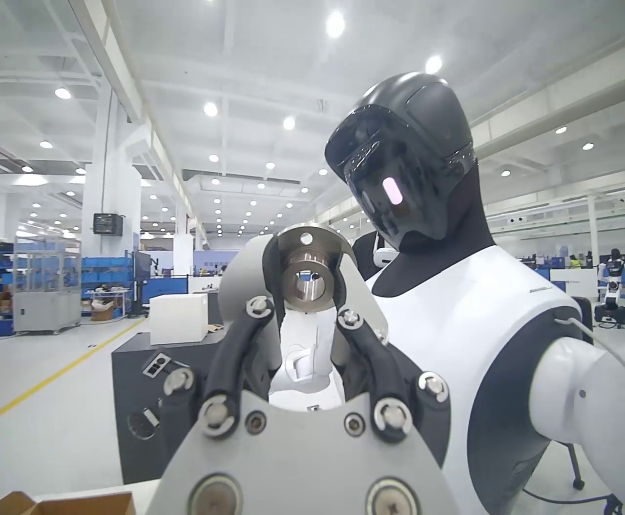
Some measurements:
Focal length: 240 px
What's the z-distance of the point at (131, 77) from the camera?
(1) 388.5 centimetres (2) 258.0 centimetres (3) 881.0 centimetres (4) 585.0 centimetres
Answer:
1
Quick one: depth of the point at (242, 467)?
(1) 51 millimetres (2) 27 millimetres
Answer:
1
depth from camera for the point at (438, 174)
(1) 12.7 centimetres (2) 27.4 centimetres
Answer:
2
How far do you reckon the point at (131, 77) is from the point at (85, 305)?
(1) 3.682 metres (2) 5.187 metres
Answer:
2
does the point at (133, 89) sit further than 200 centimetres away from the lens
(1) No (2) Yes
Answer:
2
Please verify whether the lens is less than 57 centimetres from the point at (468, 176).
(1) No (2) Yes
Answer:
2
